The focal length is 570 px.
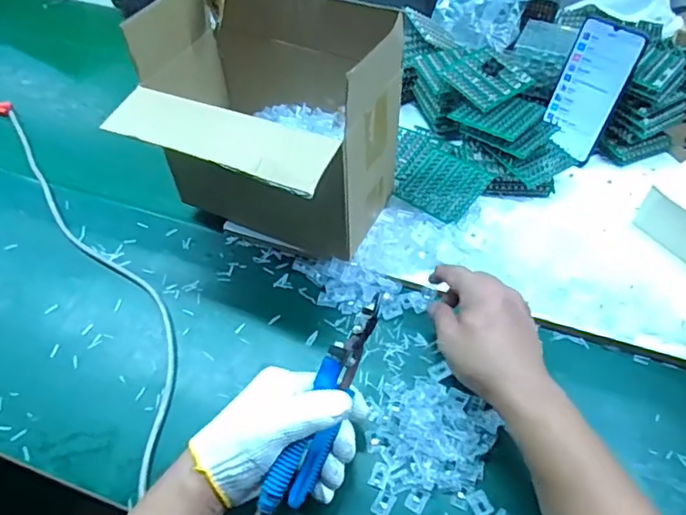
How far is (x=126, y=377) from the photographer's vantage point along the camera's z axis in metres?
0.573

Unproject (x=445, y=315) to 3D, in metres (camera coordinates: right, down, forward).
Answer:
(0.093, 0.052, 0.515)

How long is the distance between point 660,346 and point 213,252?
1.576ft

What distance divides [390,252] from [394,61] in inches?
7.87

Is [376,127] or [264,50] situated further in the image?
[264,50]

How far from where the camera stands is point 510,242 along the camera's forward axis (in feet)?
1.950

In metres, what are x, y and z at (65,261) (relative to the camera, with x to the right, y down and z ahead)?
(-0.317, 0.004, 0.658)

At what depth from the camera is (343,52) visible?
0.573 m

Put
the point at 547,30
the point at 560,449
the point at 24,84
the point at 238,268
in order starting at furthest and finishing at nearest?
the point at 24,84
the point at 547,30
the point at 238,268
the point at 560,449

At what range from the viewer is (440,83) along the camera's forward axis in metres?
0.701

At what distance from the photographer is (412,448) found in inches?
20.25

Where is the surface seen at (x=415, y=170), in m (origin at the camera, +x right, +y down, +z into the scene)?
(0.087, -0.103, 0.676)

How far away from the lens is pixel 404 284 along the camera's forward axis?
617 mm

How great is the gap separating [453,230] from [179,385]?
1.056 ft

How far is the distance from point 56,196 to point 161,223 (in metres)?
0.147

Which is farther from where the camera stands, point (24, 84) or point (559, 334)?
point (24, 84)

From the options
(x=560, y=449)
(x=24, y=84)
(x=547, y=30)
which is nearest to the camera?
(x=560, y=449)

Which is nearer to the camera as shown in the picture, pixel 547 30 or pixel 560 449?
pixel 560 449

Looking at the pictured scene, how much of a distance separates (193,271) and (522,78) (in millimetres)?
456

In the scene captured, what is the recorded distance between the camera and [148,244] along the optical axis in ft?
2.205

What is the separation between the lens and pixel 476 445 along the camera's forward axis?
0.515 meters

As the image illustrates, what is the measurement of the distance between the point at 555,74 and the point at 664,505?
484 millimetres

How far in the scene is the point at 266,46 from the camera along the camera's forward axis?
61.4cm
